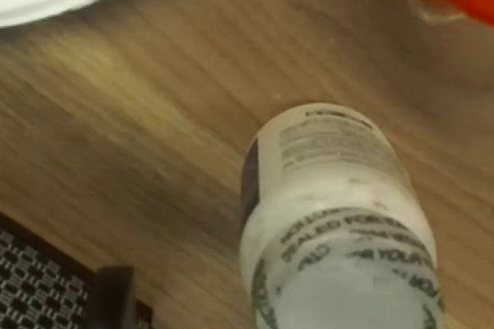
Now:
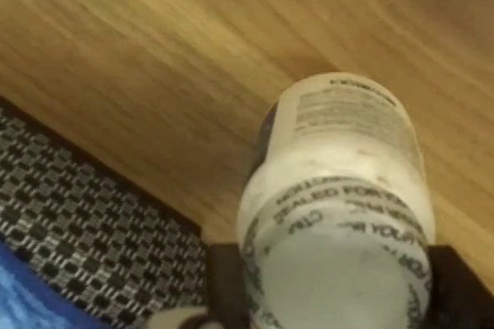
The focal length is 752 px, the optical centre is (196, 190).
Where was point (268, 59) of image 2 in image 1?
[218, 138]
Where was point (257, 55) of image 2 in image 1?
[207, 134]
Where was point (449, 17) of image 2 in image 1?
[404, 98]
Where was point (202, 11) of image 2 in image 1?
[150, 90]
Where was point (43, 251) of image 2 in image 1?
out of view
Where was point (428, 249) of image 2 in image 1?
moved
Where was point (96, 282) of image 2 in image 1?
out of view
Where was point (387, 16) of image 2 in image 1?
[341, 97]
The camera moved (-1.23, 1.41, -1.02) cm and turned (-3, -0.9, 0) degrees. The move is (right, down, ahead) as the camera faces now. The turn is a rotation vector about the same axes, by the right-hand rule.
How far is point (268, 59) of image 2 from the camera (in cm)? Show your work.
In image 1: (218, 138)
Lens distortion: small
Corrected for the turn = (218, 138) rotated by (3, 0.9, 0) degrees = (230, 98)
Disparity in y = 98 − 59 = 39 px
Pixels from centre = 98 − 190 = -92 px
Depth = (focal length × move down − pixels from centre × move ahead) ÷ disparity = (752 × 1.41 − (-92) × (-1.02)) ÷ 39 = (1060.32 − 93.84) ÷ 39 = 966.48 ÷ 39 = 24.8 cm
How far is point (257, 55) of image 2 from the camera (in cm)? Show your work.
In image 1: (207, 134)
Lens distortion: small
Corrected for the turn = (207, 134) rotated by (3, 0.9, 0) degrees = (219, 94)
Disparity in y = 94 − 55 = 39 px
Pixels from centre = 94 − 190 = -96 px
Depth = (focal length × move down − pixels from centre × move ahead) ÷ disparity = (752 × 1.41 − (-96) × (-1.02)) ÷ 39 = (1060.32 − 97.92) ÷ 39 = 962.4 ÷ 39 = 24.7 cm
